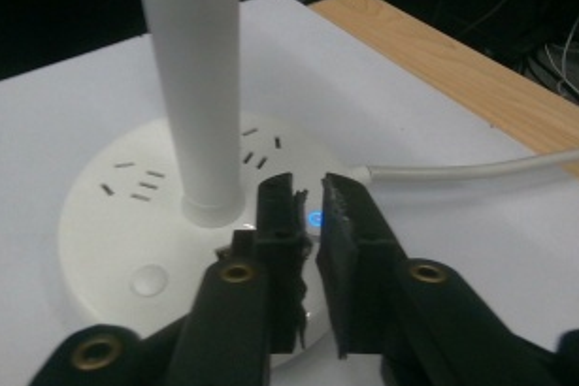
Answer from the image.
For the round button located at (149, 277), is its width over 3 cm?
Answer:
no
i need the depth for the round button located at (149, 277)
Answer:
135 mm
